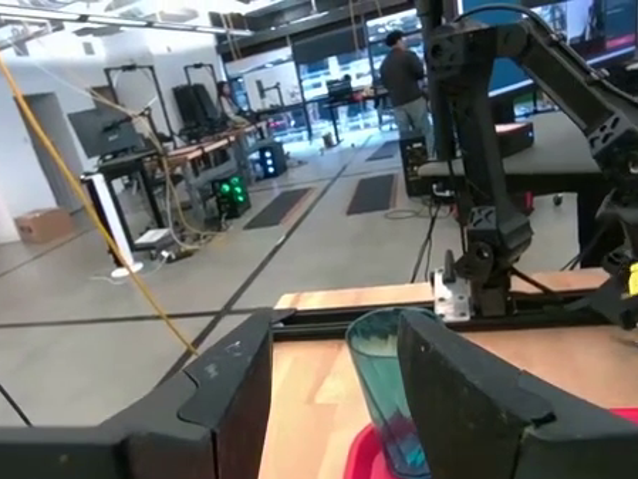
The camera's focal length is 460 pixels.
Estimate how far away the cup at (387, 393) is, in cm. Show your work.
Real span ≈ 15.1 cm
Endpoints: (386, 460), (390, 308)
Apparent span = √((390 − 386)² + (460 − 308)²) = 152 px
Depth = focal length × real span / apparent span = 460 × 15.1 / 152 = 45.7 cm
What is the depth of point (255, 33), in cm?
594.5
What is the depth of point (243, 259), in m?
3.97
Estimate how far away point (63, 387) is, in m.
2.62
